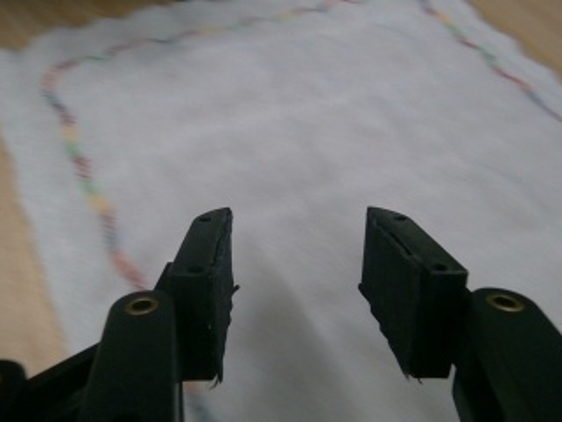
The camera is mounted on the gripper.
### Along the viewing direction, how far away is the white cloth @ (x=350, y=106)?
Maybe 19.4cm.

### Am I right that the spot at pixel (x=324, y=69) is closer to the camera than the spot at pixel (x=92, y=222), or not? Answer yes or no.
no

### The spot at pixel (x=466, y=310) is how far from the camera?
It's roughly 7.0cm from the lens.

### Along the viewing direction, how far away is the spot at pixel (x=320, y=313)?
14.0cm from the camera.

### How far is the white cloth @ (x=350, y=106) away from the spot at pixel (x=466, y=310)?
Just about 14.3cm.

